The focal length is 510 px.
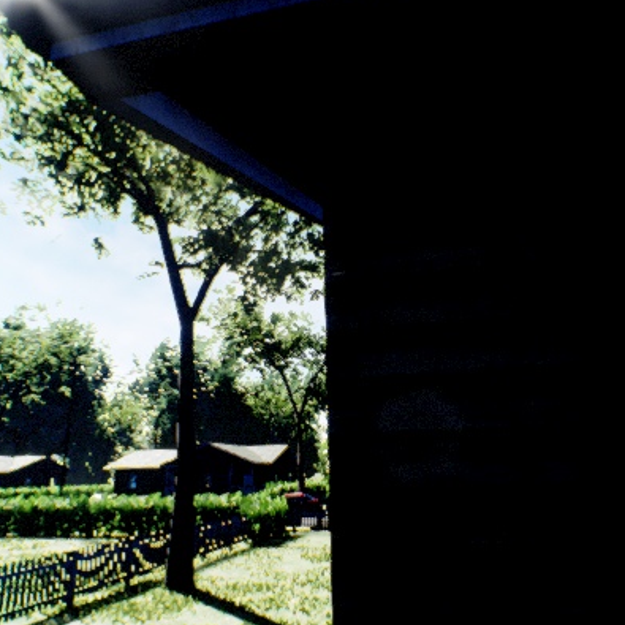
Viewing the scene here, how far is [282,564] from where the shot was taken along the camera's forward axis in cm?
1812

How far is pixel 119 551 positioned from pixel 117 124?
14.3 meters

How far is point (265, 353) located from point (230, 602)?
35.4 meters

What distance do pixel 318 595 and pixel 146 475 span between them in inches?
2126

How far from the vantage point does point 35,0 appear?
149cm

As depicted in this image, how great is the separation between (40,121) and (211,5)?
1640cm

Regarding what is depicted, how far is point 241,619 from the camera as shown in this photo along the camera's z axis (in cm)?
1127

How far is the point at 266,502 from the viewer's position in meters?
24.9

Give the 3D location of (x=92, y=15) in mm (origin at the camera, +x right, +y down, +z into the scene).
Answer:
(-621, -835, 1504)

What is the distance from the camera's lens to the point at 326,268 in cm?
249

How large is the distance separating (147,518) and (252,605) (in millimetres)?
18087

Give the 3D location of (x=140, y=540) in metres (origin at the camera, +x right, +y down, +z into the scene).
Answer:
(-5.49, 7.33, 16.03)

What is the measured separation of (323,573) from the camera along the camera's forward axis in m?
15.9

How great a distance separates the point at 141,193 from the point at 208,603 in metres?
15.1

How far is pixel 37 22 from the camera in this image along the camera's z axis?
60.5 inches

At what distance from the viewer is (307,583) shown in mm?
14795

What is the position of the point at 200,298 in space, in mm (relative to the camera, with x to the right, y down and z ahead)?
(-3919, -418, 17963)

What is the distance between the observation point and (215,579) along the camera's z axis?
15708mm
